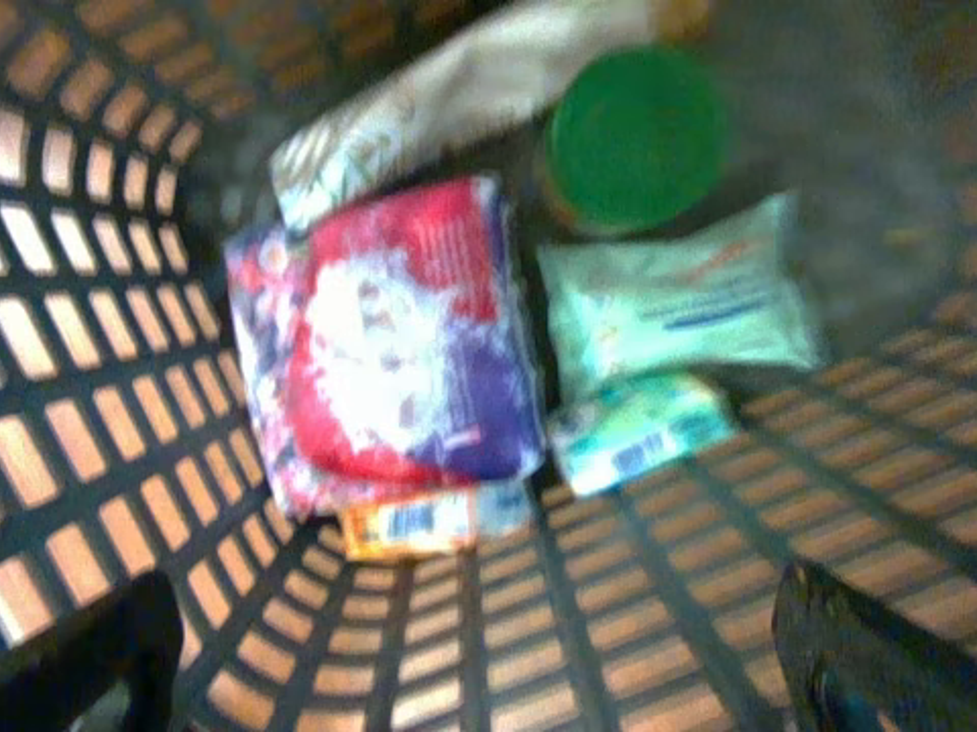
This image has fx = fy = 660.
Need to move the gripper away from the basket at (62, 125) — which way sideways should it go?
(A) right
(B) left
(A) right
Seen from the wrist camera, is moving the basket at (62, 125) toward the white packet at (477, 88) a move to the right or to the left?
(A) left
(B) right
(B) right
